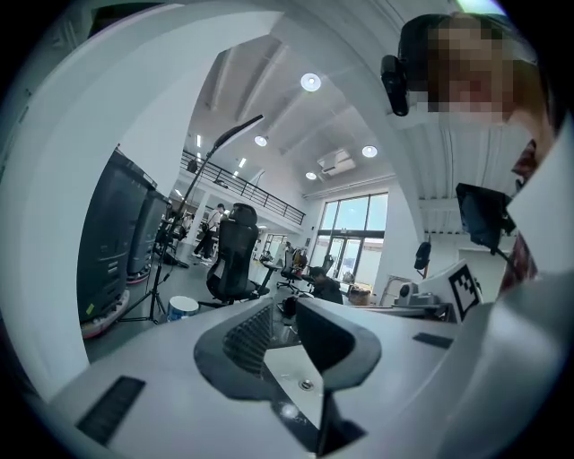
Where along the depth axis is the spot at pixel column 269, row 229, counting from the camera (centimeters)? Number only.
690.1

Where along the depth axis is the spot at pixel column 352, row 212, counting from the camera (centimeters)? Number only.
545.7

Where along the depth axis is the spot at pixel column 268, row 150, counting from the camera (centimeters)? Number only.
564.5

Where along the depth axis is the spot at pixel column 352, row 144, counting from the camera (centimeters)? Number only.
430.8

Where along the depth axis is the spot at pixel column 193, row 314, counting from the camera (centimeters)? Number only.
25.9

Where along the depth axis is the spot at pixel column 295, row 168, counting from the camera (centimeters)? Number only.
652.5

